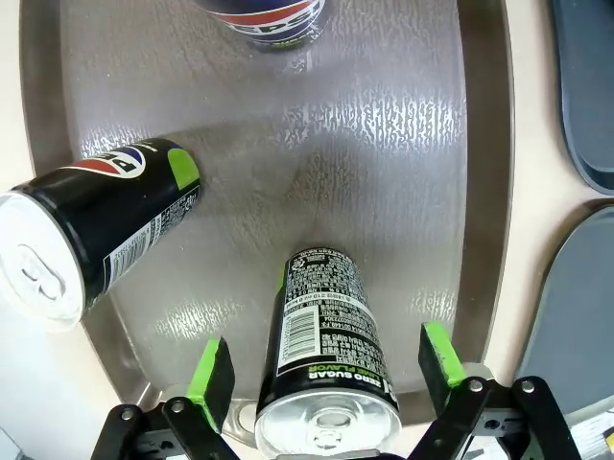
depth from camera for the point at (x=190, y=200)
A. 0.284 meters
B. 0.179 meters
B
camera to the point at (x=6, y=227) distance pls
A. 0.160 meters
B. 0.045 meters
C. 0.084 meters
C
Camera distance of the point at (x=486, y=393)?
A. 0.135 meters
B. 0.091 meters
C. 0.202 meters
B
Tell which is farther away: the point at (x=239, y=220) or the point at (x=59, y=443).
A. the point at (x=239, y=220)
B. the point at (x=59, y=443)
B
